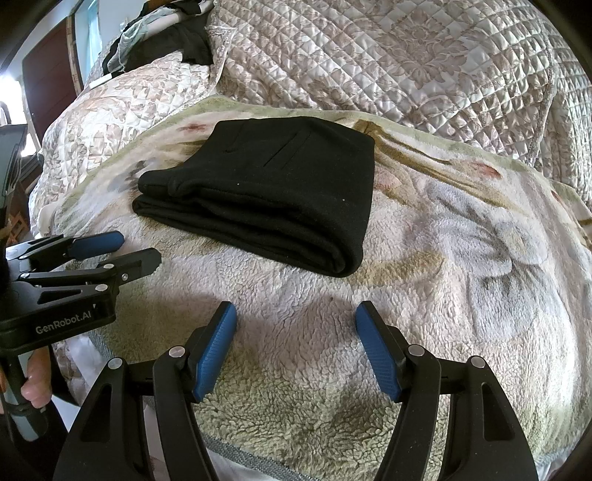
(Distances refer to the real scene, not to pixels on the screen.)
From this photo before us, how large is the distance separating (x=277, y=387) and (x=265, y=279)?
0.206 ft

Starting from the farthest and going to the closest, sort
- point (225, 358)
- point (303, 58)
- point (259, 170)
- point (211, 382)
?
point (303, 58)
point (259, 170)
point (225, 358)
point (211, 382)

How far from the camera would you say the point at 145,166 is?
0.258 m

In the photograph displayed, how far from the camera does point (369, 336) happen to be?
3.60 inches

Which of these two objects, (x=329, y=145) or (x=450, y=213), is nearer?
(x=450, y=213)

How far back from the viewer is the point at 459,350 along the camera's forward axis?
0.090 m

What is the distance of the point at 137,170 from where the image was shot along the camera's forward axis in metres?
0.252

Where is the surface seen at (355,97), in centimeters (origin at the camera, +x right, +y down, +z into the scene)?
(12.2, -30.5, 37.5)

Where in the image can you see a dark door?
(48, 70)

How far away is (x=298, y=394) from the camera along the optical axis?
0.089 metres

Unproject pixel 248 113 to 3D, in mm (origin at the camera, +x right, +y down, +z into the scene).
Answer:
(-93, -271, 394)

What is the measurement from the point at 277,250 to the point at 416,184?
0.167 metres

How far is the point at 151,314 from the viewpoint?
0.382 ft

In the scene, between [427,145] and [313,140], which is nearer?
[313,140]

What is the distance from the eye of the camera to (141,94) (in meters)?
0.304

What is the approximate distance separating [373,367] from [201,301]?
0.323ft

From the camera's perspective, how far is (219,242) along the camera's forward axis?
6.07 inches

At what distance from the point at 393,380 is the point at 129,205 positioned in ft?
0.894
